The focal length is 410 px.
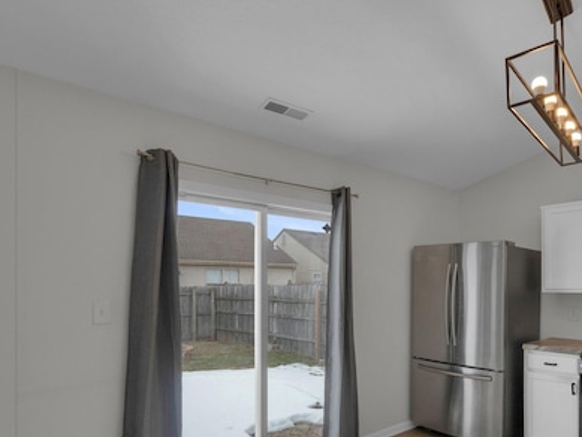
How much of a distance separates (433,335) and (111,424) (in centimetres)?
271

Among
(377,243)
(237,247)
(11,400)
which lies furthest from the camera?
(377,243)

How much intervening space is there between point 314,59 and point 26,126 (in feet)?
5.13

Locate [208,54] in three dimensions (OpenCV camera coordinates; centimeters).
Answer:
(-41, -85, 244)

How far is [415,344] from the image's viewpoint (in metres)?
3.84

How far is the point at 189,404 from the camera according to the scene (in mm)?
2791

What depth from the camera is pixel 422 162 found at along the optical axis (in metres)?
3.88

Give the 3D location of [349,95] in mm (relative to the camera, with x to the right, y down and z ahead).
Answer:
(418, -807, 2848)

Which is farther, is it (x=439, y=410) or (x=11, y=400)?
(x=439, y=410)

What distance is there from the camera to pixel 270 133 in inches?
126

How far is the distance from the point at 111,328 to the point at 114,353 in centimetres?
15

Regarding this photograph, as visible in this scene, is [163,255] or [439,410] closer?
[163,255]

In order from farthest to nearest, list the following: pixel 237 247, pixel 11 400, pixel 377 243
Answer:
pixel 377 243
pixel 237 247
pixel 11 400

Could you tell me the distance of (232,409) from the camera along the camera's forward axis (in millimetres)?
2956

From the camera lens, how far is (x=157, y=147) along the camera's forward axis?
2803mm

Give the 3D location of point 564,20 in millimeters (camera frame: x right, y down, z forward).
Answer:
(1595, -1139, 2313)

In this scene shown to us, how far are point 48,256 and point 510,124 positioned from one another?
3.44 m

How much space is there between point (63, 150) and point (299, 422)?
2.60 metres

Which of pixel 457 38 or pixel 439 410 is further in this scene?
pixel 439 410

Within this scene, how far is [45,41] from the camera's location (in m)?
2.30

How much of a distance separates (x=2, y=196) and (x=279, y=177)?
1.67 meters

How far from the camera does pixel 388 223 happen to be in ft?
12.8

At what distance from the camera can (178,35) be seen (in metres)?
2.31
